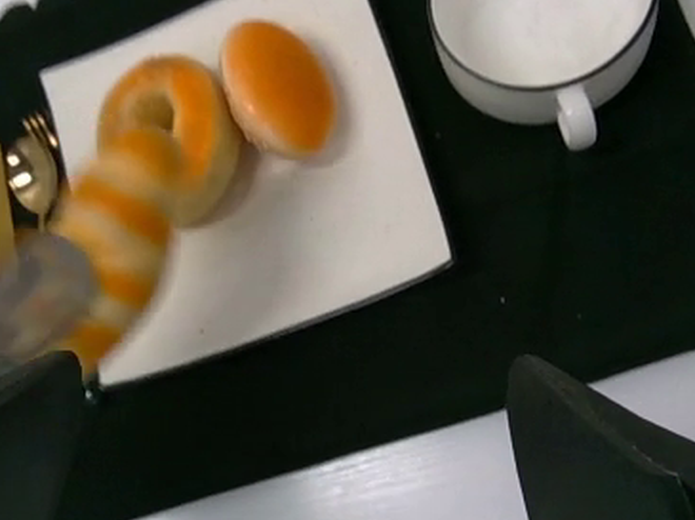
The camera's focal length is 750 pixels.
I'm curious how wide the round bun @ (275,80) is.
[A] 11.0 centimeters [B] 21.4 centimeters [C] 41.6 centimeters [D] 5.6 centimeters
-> [D]
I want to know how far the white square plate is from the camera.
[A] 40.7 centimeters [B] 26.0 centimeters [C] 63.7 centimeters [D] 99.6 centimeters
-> [A]
